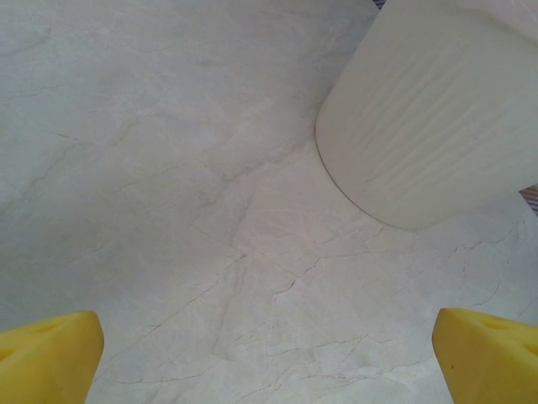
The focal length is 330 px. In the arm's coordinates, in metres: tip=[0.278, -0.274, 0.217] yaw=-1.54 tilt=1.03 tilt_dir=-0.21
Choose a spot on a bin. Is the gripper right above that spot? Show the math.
Bin: at (429, 118)
Where the gripper would land: (172, 371)
Offset right in the picture ≈ 0.165 m
Offset up in the picture ≈ 0.181 m
Picture right, in the arm's axes = (cos(yaw), sin(yaw)) = (cos(-1.54), sin(-1.54)) = (0.031, -1.000)
Picture up, in the arm's axes = (-sin(yaw), cos(yaw)) = (1.000, 0.031)
Move = offset right · picture right + offset up · picture up = 0.165 · (0.031, -1.000) + 0.181 · (1.000, 0.031) = (0.186, -0.159) m
Target = tip + move = (0.278, -0.274) + (0.186, -0.159) = (0.464, -0.433) m
Distance to move = √(0.186² + (-0.159)²) = 0.245 m
Lined up (within 0.02 m)? 0.245 ≥ 0.02, so no
